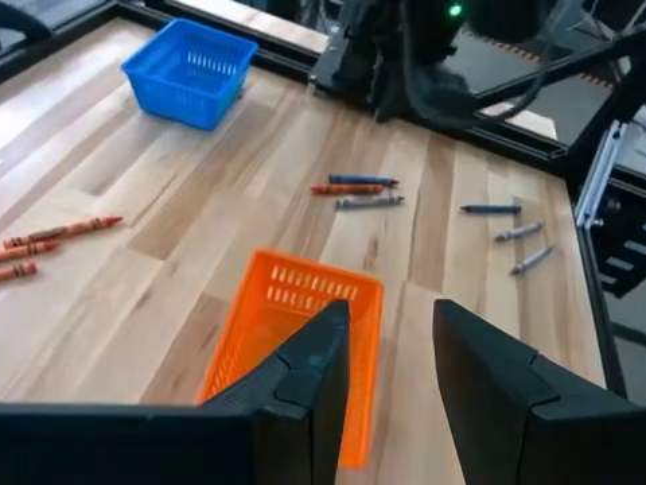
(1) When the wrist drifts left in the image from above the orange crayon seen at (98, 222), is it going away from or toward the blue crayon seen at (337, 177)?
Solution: away from
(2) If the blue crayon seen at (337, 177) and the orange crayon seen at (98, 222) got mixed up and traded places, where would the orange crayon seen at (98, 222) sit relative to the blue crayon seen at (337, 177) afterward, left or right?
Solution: right
